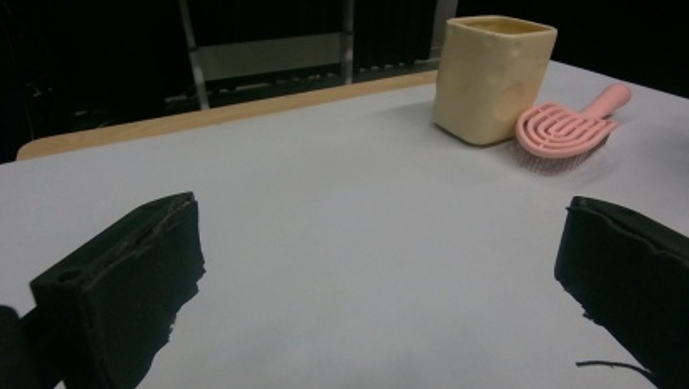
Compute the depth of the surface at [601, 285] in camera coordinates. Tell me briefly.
76 millimeters from the camera.
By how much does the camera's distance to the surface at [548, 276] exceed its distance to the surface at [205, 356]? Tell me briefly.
Approximately 50 millimeters.
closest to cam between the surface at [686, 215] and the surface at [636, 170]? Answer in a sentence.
The closer one is the surface at [686, 215].
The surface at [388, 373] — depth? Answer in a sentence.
I'd estimate 180 millimeters.
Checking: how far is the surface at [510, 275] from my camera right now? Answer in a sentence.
I'd estimate 235 millimeters.
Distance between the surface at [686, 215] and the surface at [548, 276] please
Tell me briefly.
Approximately 161 millimeters.
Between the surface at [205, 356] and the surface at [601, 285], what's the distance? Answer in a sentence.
The distance is about 178 millimeters.
